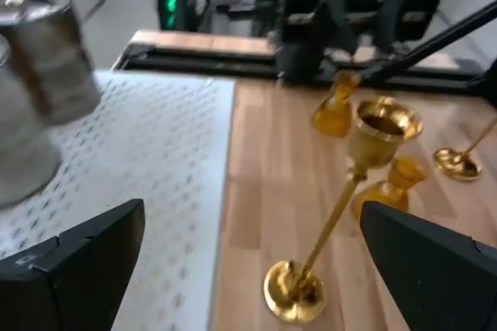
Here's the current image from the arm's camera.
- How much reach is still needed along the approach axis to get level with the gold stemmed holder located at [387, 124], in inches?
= 2.1
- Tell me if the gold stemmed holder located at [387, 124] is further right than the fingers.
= yes
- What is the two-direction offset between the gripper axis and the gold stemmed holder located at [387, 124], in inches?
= right: 2.7, then up: 1.0
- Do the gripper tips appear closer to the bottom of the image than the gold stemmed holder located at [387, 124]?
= yes
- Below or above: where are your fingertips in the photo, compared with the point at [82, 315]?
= above
